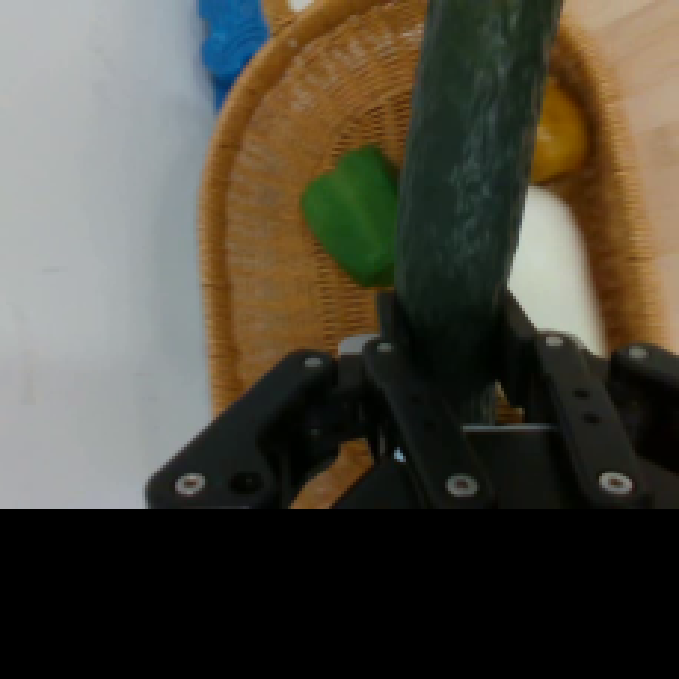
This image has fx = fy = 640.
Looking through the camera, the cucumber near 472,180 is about 15.3 cm away.
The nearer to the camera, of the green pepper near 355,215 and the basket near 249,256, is the green pepper.
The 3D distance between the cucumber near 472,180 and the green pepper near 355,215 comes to 22.9 cm.
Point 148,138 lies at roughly 58.6 cm from the camera.
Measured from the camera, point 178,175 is 59.9 cm away.
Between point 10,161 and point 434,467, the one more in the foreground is point 434,467.
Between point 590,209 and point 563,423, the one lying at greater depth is point 590,209.
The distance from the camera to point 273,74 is 43.4 cm.
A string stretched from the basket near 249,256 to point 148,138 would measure 20.5 cm.
